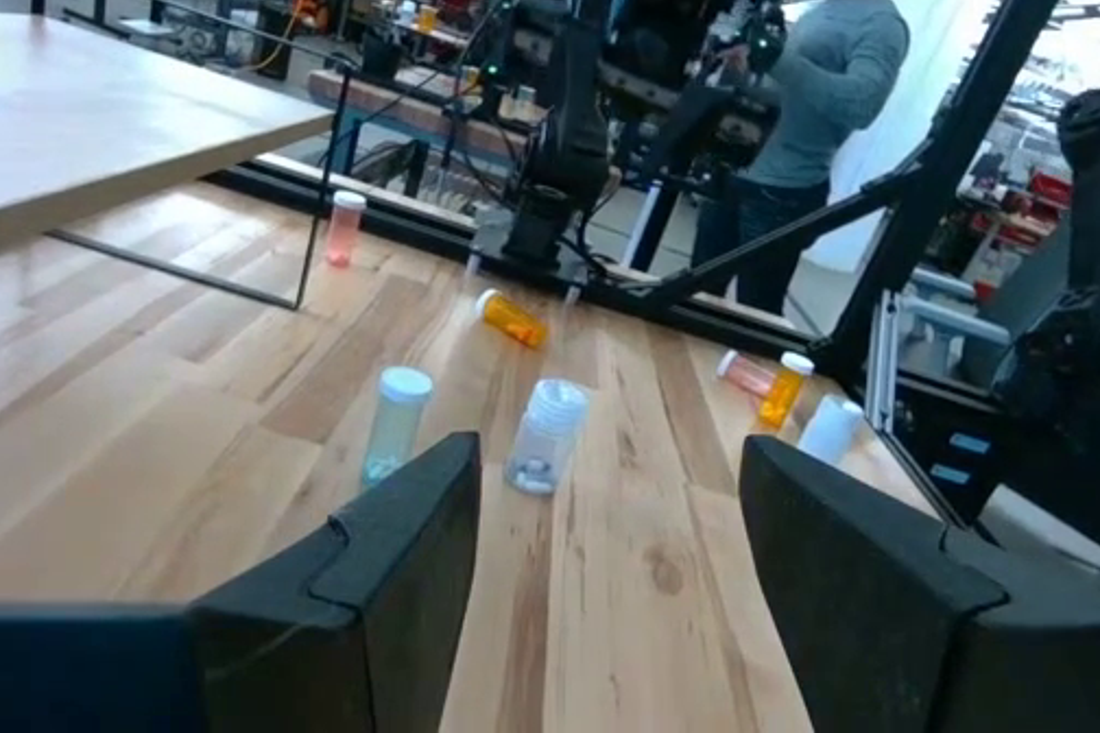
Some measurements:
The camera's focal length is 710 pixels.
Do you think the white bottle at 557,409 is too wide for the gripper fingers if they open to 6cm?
No

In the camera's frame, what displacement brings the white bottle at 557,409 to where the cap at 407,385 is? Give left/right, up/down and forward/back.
Left 7.6cm, up 1.5cm and back 3.7cm

